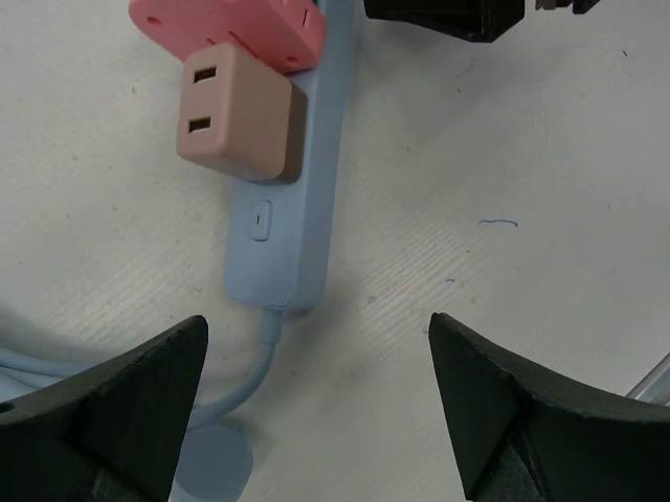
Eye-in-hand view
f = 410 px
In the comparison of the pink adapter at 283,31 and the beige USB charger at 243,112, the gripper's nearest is the beige USB charger.
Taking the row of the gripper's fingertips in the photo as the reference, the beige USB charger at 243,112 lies above it.
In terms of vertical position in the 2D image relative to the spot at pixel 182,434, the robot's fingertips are further up.
